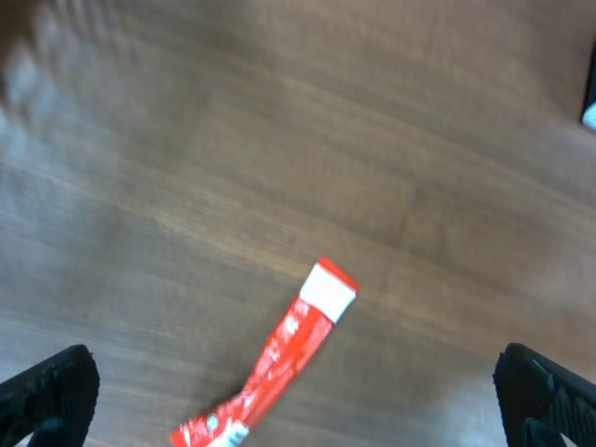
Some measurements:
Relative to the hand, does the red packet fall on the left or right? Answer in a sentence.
The lateral correction needed for the red packet is to the left.
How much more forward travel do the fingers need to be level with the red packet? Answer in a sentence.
In the pointing direction, the distance still to close between the jaws and the red packet is 0.091m.
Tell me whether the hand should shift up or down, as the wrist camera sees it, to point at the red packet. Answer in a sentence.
From the wrist cam's viewpoint, getting the tool on the red packet means going down.
